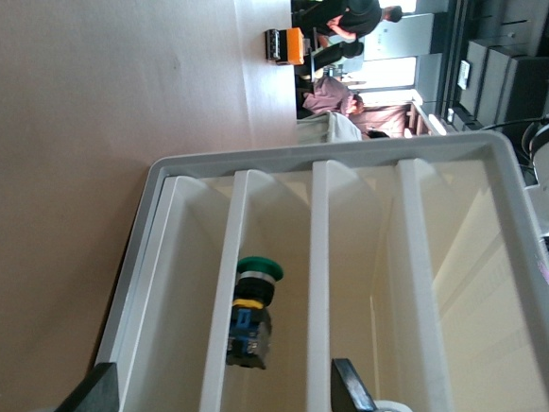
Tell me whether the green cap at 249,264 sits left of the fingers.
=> no
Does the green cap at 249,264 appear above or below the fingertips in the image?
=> above
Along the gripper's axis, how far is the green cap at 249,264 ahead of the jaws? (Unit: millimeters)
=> 123mm
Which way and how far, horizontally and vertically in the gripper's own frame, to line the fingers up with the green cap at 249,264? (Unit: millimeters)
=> right by 10mm / up by 26mm
